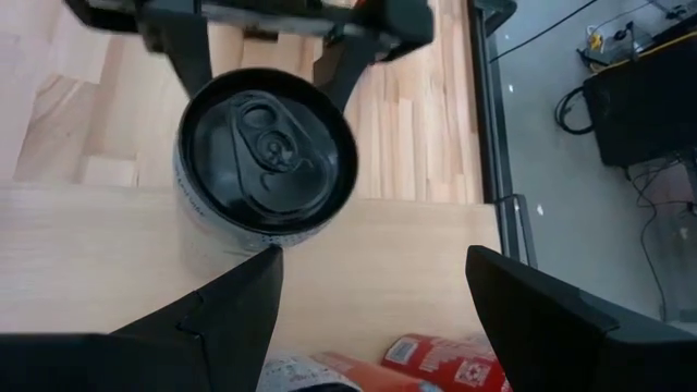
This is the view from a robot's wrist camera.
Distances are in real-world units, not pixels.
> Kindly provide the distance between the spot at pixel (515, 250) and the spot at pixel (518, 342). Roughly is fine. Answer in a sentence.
Taking depth into account, the spot at pixel (515, 250) and the spot at pixel (518, 342) are 284 mm apart.
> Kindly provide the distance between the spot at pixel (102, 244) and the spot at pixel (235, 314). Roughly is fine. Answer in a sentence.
Taking depth into account, the spot at pixel (102, 244) and the spot at pixel (235, 314) are 188 mm apart.
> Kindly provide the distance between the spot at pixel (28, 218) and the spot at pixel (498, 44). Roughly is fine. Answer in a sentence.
Taking depth into account, the spot at pixel (28, 218) and the spot at pixel (498, 44) are 2377 mm apart.
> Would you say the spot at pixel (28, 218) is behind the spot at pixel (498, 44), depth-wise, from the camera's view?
No.
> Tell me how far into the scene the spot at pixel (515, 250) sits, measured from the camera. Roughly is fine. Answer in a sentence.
From where the picture was taken, the spot at pixel (515, 250) is about 336 mm away.
